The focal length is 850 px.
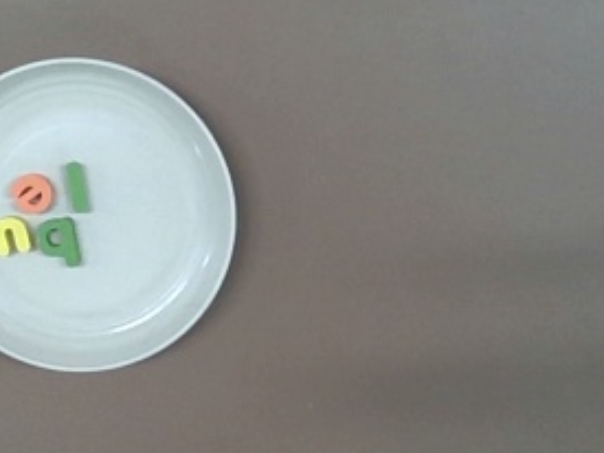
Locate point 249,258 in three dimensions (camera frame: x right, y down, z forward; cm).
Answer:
(-3.6, 2.1, 56.1)

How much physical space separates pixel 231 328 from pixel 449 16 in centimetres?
24.1

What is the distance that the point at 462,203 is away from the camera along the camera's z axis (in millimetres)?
577

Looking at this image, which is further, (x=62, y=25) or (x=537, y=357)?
(x=537, y=357)

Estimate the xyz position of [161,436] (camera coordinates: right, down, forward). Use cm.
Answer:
(-9.7, 14.5, 57.4)

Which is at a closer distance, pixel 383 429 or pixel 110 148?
pixel 110 148

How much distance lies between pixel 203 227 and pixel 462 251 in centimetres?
17.3

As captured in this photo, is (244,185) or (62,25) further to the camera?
(244,185)

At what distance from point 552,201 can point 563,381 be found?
0.415 ft

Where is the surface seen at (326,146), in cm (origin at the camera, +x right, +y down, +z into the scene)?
(1.4, -5.1, 55.6)

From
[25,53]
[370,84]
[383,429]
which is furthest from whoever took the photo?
[383,429]

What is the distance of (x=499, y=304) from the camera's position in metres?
0.593

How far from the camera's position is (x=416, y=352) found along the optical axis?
23.26 inches

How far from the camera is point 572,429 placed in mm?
618

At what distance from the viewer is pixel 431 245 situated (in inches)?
22.78

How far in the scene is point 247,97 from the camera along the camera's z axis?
21.36 inches

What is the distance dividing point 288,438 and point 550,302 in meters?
0.199

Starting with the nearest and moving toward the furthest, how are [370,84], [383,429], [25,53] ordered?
[25,53]
[370,84]
[383,429]

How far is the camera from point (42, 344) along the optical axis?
0.538 metres

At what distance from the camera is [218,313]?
56.5 cm

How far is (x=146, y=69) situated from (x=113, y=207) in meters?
0.090

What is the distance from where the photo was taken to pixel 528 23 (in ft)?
1.843

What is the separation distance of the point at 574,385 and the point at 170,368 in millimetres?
279
